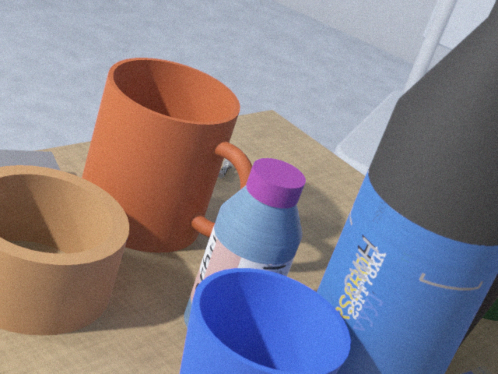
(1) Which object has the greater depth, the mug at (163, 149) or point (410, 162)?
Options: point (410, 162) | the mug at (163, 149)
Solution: the mug at (163, 149)
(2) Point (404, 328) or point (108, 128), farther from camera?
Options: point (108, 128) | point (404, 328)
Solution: point (108, 128)
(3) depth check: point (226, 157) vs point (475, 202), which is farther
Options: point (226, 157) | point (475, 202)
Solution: point (226, 157)
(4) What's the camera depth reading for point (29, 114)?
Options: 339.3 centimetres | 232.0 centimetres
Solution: 232.0 centimetres
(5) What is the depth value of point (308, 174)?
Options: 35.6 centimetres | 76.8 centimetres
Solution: 76.8 centimetres
